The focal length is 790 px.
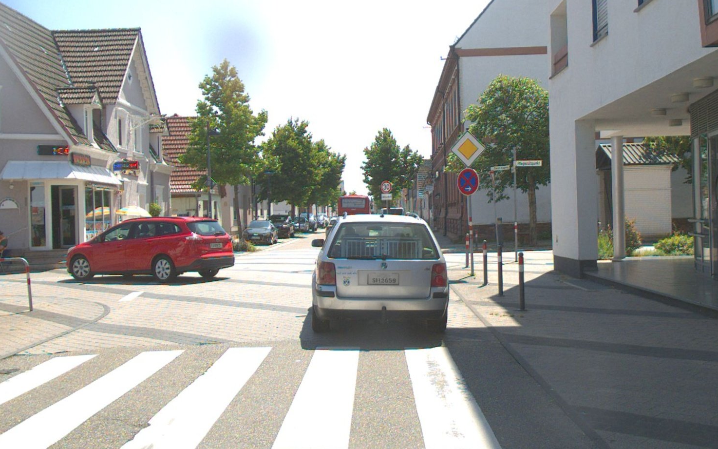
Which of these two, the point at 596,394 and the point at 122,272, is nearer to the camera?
the point at 596,394

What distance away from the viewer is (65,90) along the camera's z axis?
95.5 ft

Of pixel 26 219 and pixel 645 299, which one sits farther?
pixel 26 219

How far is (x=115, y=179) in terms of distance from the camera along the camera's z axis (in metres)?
30.9

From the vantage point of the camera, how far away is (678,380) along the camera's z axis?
662cm

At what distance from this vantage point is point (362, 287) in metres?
8.97

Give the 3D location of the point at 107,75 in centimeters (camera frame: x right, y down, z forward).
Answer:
(-1008, -569, 3174)

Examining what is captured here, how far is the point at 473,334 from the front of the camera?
9774mm

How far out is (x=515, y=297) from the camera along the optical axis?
528 inches

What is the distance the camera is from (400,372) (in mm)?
7422

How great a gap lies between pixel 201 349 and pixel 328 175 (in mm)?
69107

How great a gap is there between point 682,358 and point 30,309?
10.9 metres

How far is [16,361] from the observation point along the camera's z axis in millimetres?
8961

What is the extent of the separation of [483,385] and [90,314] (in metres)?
8.31

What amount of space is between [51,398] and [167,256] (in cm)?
1152

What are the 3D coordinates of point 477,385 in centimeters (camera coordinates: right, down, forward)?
(105, 135, 693)

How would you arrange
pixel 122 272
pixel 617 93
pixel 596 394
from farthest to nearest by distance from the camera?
1. pixel 122 272
2. pixel 617 93
3. pixel 596 394

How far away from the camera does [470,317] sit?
1114 cm

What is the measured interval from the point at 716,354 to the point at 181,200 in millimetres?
41696

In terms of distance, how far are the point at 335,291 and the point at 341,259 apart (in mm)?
348

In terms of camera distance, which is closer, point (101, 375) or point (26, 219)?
point (101, 375)

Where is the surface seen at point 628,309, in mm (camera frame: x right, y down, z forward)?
(3847, 1161, 11144)

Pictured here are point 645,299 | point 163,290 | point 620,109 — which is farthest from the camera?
point 163,290
